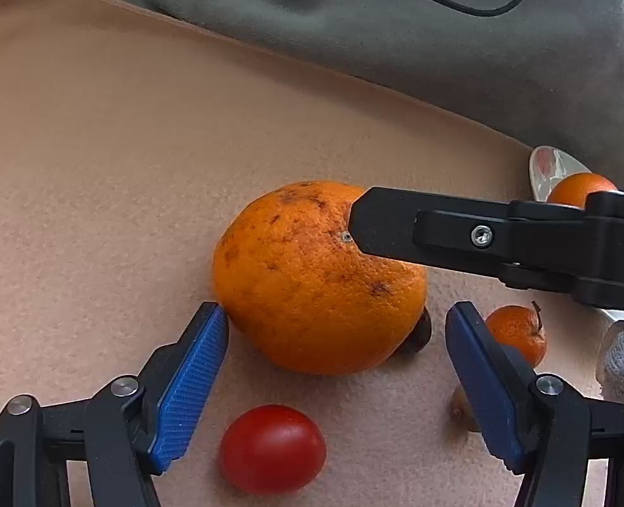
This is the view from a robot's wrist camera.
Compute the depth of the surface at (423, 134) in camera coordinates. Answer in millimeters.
Roughly 250 millimeters.
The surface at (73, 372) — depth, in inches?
Roughly 4.2 inches.
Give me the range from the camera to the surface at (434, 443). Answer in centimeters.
Roughly 14.6 centimeters.
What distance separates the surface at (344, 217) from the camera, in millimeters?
Roughly 121 millimeters.
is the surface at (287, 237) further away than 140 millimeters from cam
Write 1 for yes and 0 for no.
0
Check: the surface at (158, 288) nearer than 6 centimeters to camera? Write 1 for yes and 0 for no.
0
